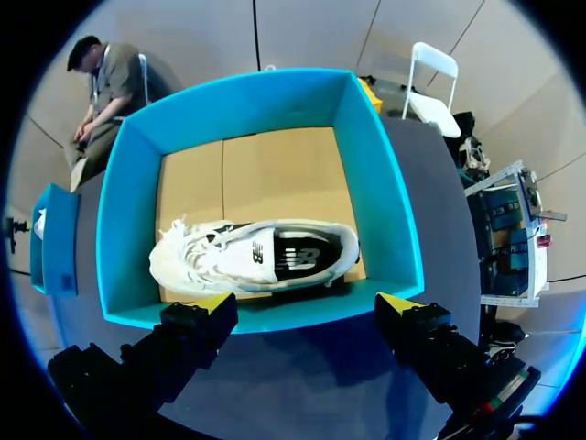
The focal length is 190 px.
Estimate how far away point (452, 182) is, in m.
0.352
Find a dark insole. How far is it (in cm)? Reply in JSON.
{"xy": [299, 257], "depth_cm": 24.4}
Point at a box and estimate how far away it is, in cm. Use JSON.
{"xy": [241, 105], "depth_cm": 24.6}
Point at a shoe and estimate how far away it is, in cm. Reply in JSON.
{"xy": [273, 256], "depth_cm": 17.7}
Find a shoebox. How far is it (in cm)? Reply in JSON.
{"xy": [273, 127], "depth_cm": 31.6}
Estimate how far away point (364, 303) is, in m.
0.155
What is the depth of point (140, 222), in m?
0.231
